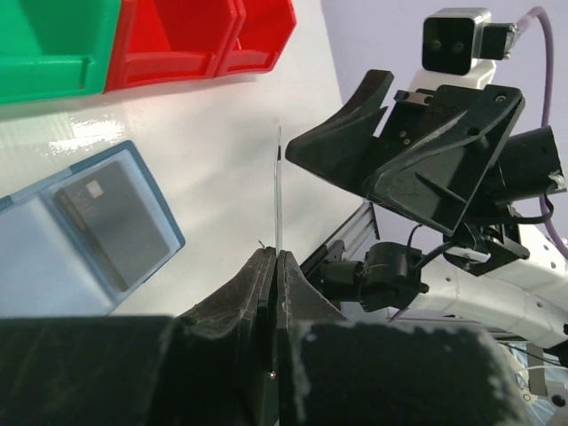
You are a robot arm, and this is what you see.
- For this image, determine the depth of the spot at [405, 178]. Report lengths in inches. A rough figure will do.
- I'd say 8 inches.
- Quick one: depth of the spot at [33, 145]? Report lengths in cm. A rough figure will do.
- 22 centimetres, roughly.
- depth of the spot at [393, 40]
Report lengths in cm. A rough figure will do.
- Approximately 66 centimetres.
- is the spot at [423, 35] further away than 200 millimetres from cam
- Yes.
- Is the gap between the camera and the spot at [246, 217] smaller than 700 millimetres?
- Yes.
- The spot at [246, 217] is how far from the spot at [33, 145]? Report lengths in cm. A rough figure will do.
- Best guess: 22 centimetres.
